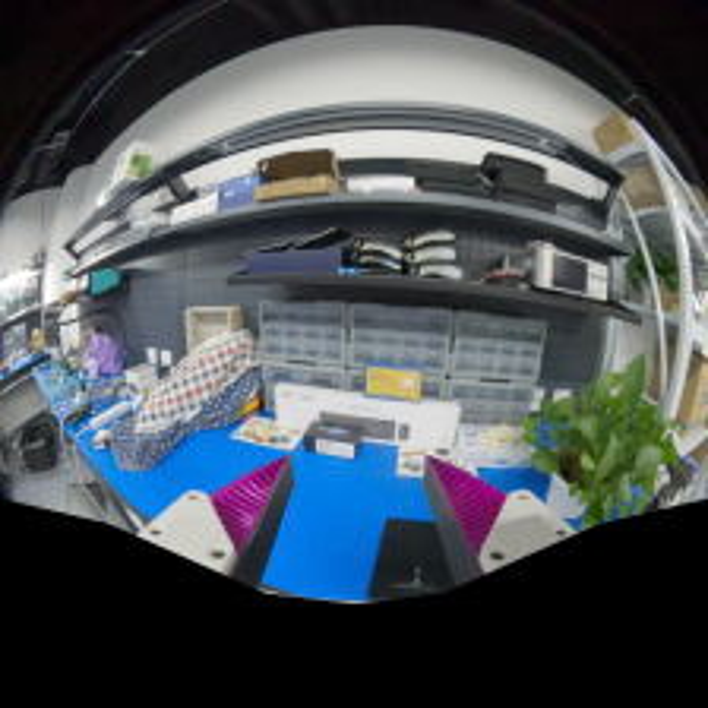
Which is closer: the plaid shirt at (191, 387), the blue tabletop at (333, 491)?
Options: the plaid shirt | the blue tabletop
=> the blue tabletop
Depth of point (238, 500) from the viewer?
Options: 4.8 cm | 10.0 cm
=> 10.0 cm
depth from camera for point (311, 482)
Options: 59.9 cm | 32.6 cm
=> 59.9 cm
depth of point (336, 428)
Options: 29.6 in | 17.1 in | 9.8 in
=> 29.6 in
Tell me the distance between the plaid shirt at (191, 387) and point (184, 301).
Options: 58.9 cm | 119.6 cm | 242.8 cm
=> 58.9 cm
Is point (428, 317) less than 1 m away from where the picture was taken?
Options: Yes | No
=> Yes
